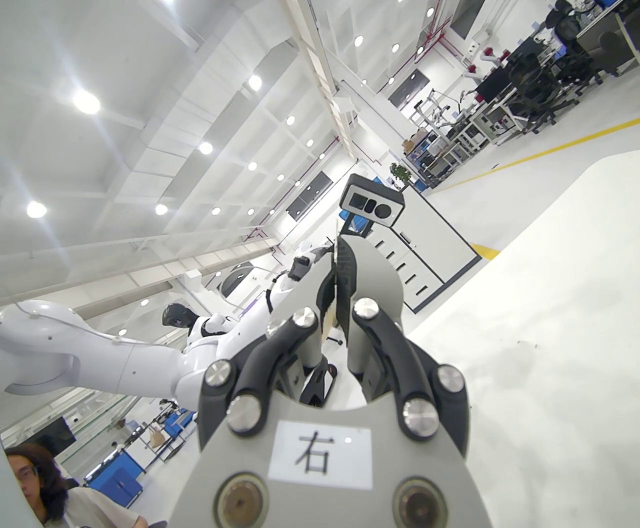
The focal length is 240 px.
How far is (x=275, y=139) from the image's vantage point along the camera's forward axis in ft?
15.712

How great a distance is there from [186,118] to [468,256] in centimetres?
366.5

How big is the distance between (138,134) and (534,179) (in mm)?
4546

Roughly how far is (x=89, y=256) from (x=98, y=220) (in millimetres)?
795

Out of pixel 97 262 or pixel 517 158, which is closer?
pixel 517 158

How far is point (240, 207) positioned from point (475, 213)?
188.67 inches

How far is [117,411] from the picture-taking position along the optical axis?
427.0cm

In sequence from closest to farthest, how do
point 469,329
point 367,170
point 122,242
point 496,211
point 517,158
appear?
point 469,329 → point 496,211 → point 517,158 → point 122,242 → point 367,170

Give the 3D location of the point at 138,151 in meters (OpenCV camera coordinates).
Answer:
(-2.425, -1.266, 2.885)

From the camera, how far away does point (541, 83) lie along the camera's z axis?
10.492 feet

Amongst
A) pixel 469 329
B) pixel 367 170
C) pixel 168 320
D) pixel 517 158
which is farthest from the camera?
pixel 367 170

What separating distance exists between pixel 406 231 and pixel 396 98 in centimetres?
541.4

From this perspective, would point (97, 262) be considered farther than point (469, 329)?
Yes

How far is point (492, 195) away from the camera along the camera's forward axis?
116.46 inches

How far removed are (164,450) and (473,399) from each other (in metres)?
6.556

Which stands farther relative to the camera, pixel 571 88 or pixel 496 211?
pixel 571 88

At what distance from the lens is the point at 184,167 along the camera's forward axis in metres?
3.698

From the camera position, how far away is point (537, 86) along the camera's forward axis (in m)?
3.228

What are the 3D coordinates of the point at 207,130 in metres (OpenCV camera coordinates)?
(-1.726, -1.750, 3.363)

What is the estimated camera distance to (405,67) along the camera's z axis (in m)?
5.790

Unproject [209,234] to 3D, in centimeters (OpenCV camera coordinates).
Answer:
(-274.9, -36.9, 552.3)

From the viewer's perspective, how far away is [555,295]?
0.285m

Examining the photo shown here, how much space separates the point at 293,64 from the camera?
149.70 inches
